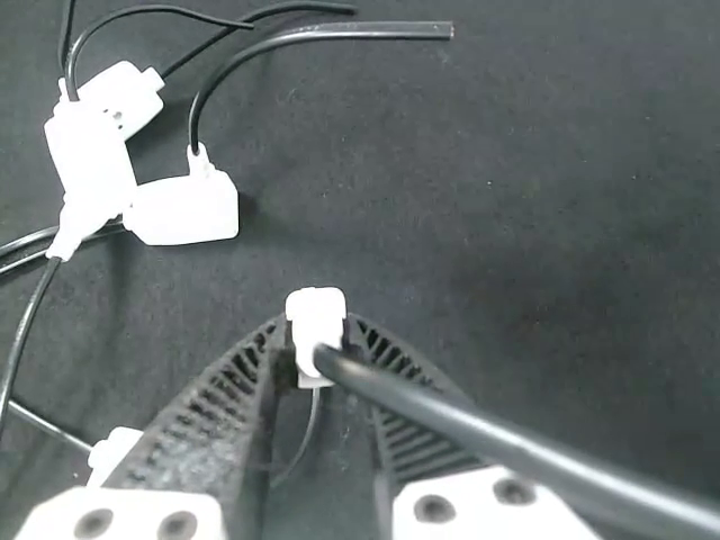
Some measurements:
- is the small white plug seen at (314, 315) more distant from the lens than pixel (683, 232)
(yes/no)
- no
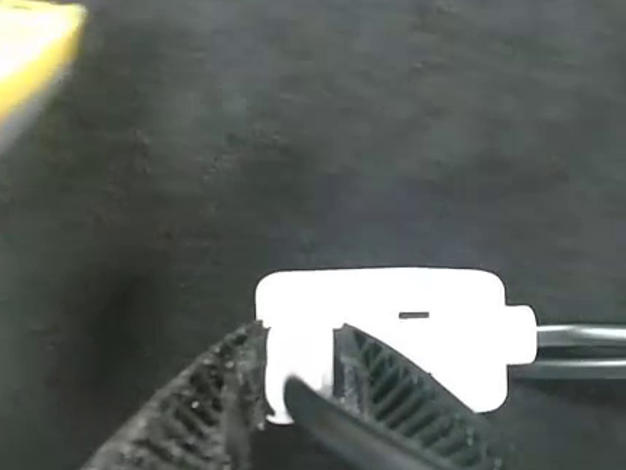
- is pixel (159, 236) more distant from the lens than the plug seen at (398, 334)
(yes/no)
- yes
